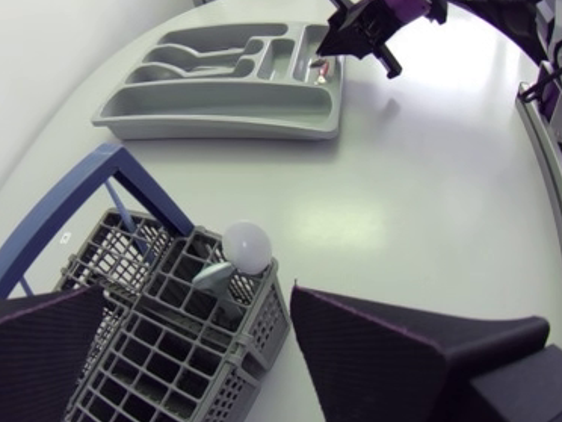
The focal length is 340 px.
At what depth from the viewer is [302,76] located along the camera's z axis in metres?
0.490

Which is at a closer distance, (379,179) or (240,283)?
(240,283)

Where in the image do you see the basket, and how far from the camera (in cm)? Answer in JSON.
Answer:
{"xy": [163, 360], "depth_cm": 17.6}

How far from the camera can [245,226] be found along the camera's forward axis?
0.184 meters

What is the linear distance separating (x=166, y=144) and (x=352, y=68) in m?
0.313

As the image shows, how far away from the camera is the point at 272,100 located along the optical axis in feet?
1.503

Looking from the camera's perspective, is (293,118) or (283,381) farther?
(293,118)

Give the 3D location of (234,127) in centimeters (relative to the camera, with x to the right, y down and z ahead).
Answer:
(-5.4, -10.2, 40.7)

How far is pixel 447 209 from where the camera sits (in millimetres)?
338

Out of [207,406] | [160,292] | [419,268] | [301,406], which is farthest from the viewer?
[419,268]

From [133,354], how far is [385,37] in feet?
1.387

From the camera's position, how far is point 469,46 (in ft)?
1.679

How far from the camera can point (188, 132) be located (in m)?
0.442

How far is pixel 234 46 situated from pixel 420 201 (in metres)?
0.443

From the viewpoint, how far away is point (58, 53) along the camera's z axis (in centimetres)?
60.8

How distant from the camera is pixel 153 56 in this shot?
55.5cm

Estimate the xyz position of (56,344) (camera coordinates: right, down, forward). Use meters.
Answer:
(-0.050, 0.032, 0.062)

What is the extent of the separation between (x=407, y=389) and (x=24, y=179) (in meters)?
0.659
